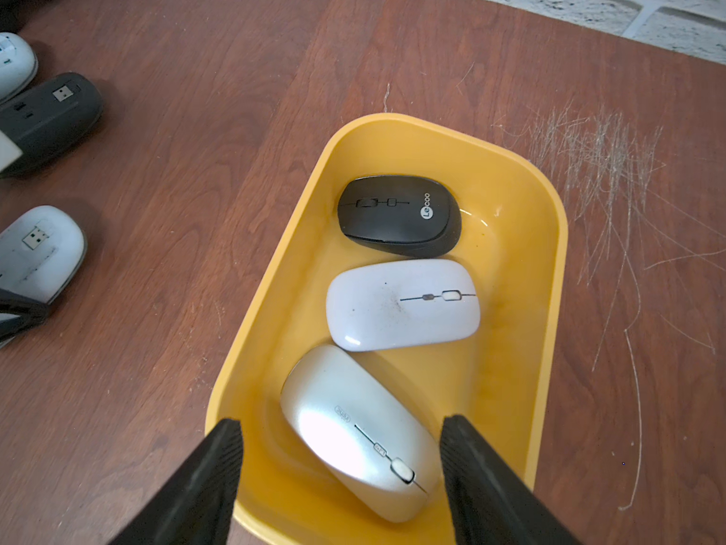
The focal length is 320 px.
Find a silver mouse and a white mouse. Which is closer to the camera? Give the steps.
Silver mouse: pixel (358, 429), depth ≈ 19.6 cm
White mouse: pixel (401, 302), depth ≈ 22.3 cm
Depths: 19.6 < 22.3
Answer: silver mouse
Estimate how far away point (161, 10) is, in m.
0.35
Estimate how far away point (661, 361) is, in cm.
24.4
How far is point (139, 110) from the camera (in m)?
0.30
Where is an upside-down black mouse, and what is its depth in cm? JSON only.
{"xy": [46, 117], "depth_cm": 26.6}
